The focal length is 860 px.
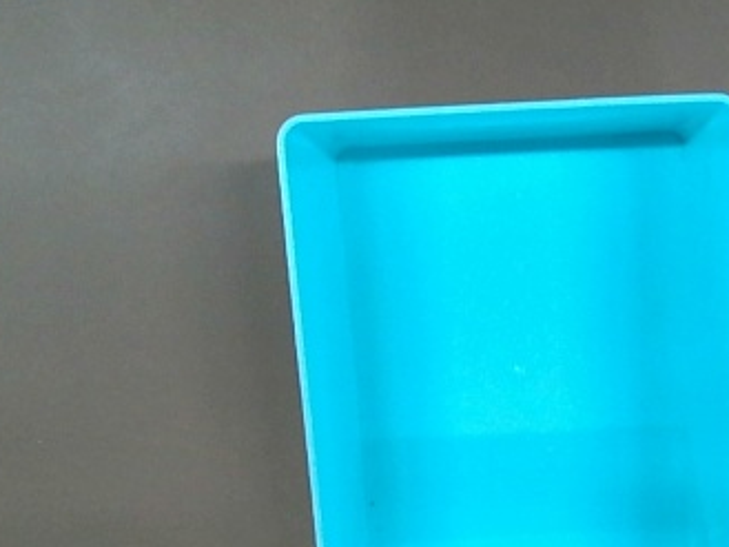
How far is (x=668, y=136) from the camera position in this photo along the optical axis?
0.517 metres

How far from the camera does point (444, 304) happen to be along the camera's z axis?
553 mm

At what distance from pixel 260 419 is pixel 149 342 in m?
0.088

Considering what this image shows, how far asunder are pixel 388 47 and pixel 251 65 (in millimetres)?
86

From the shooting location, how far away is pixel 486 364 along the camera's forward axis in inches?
21.72

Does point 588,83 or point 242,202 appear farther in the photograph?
point 242,202

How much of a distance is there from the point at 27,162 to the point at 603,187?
36.5 cm

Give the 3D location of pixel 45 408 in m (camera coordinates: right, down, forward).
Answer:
(-0.210, 0.092, 0.605)

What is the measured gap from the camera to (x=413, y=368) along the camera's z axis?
56.0 centimetres

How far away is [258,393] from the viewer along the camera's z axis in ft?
1.903

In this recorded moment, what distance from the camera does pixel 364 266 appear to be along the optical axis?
1.837ft

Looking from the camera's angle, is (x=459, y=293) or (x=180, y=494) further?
(x=180, y=494)

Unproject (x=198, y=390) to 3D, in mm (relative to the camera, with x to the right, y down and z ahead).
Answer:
(-108, 79, 587)

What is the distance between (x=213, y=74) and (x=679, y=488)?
399 mm

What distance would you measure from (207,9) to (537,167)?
22.4cm

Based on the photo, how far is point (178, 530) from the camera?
23.48 inches

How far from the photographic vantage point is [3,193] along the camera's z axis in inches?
23.54

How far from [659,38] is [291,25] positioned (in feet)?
0.741

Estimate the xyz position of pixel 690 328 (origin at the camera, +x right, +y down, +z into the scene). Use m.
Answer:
(0.199, 0.033, 0.503)

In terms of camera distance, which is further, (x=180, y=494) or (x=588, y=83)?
(x=180, y=494)

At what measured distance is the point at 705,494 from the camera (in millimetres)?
481
